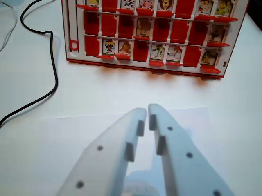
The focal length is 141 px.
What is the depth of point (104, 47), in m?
0.276
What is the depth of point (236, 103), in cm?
25.5
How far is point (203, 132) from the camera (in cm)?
23.6
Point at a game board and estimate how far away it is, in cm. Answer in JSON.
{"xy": [149, 67], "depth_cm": 27.8}
